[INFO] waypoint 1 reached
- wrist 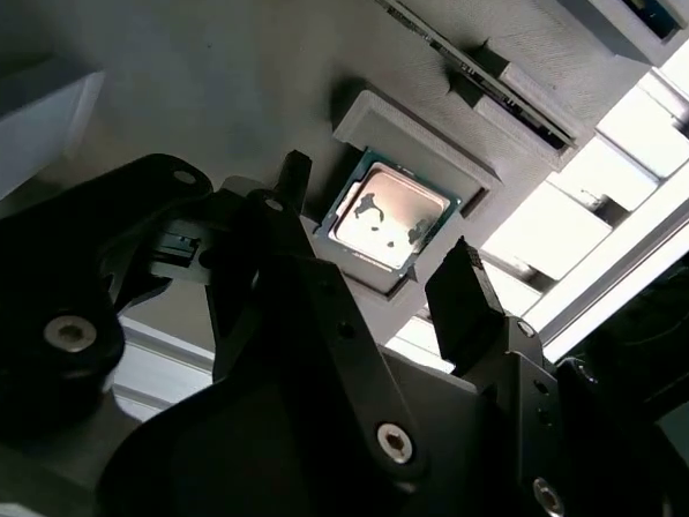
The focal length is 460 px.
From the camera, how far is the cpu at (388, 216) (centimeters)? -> Estimated at 15.4 centimeters.
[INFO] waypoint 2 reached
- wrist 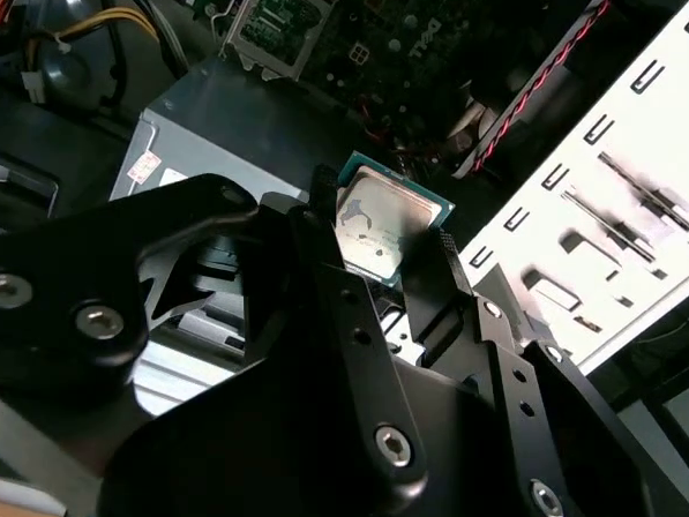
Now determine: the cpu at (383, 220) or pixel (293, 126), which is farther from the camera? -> Pixel (293, 126) lies farther out.
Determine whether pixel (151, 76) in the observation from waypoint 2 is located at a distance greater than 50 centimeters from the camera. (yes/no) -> no
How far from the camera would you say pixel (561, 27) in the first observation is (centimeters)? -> About 13.4 centimeters.
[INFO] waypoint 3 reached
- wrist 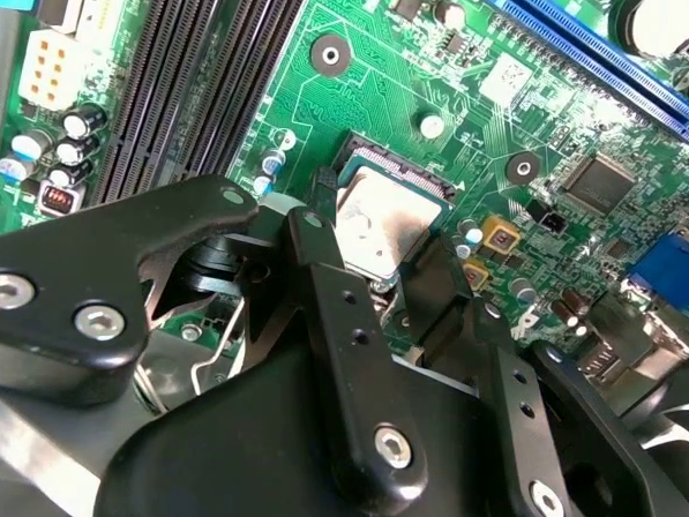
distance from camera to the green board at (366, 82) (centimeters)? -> The depth is 13.9 centimeters.
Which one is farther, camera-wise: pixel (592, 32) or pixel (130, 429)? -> I think pixel (592, 32).
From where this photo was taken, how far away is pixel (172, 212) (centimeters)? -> It's roughly 9.0 centimeters from the lens.
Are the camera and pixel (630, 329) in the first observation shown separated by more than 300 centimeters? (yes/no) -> no
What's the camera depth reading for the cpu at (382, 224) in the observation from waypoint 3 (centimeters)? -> Its depth is about 15.1 centimeters.
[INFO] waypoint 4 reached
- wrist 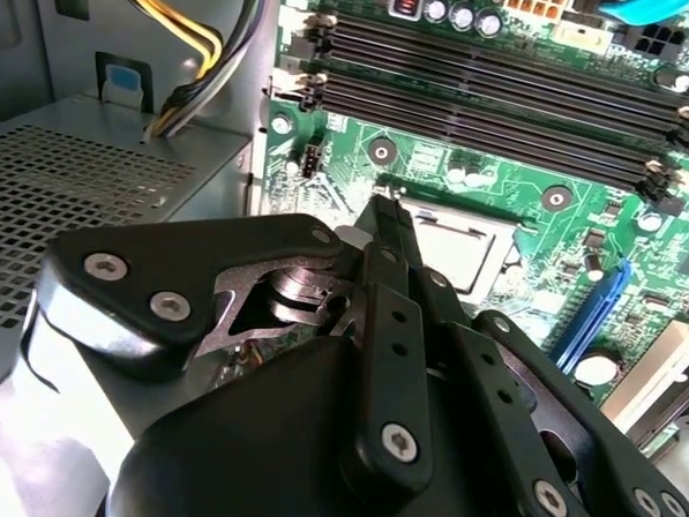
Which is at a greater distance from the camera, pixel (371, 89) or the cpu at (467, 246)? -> My answer is the cpu at (467, 246).
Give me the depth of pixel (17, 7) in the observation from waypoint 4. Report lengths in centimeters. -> 18.4 centimeters or so.
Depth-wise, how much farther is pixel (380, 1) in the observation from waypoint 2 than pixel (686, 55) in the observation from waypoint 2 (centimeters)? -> I'd say 11.9 centimeters.
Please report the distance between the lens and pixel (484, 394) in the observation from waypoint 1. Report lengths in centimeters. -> Roughly 9.8 centimeters.
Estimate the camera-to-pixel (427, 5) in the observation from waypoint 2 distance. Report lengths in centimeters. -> Roughly 27.6 centimeters.
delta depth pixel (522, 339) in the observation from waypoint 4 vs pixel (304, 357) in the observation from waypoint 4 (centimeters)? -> My estimate is 3.5 centimeters.
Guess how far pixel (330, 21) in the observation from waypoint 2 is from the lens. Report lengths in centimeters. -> Roughly 27.9 centimeters.
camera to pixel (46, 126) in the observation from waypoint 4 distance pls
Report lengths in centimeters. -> Roughly 17.9 centimeters.
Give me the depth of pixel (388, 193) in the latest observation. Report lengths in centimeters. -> Roughly 19.6 centimeters.
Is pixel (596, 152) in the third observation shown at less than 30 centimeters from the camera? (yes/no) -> yes
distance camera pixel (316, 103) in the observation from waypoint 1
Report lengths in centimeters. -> Around 14.6 centimeters.
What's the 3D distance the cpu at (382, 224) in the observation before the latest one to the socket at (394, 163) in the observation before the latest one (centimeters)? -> 2.0 centimeters
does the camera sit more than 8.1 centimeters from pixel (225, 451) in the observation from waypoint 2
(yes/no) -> no
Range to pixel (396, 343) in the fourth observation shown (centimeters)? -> About 8.5 centimeters from the camera.
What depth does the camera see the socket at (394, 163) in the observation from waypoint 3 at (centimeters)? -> 15.0 centimeters, roughly.
